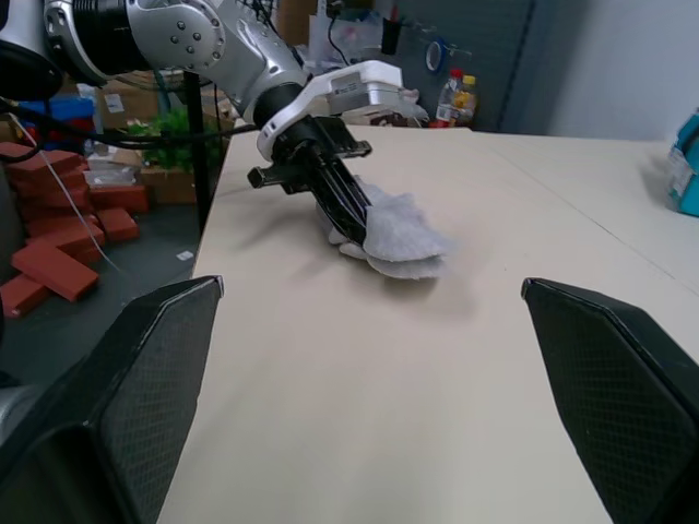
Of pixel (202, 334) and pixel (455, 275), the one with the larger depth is pixel (455, 275).
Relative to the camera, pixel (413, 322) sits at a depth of 26.9 centimetres.
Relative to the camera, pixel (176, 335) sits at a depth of 7.6 centimetres.
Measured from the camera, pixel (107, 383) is 5.8 centimetres away.
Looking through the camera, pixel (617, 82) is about 86.5 centimetres away.
